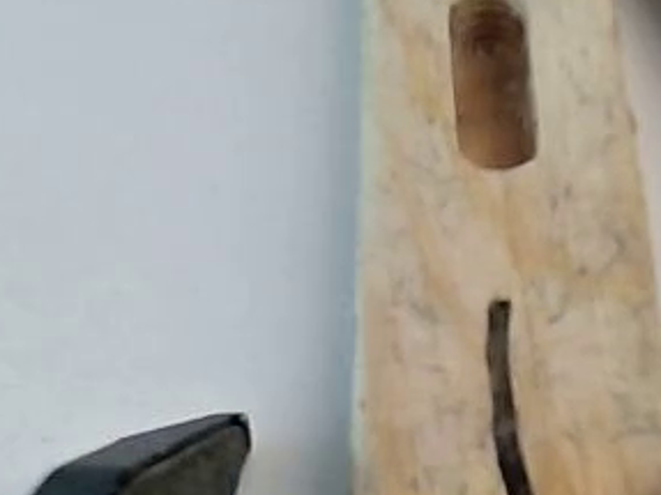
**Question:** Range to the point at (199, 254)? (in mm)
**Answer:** 123 mm

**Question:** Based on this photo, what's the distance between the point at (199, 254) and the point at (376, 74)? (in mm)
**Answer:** 42 mm

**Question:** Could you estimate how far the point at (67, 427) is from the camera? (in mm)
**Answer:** 110 mm

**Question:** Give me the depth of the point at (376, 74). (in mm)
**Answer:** 108 mm

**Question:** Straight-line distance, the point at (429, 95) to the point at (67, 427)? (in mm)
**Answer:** 74 mm

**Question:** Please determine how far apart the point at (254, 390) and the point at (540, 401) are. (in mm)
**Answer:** 47 mm

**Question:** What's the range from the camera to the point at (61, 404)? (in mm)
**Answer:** 112 mm

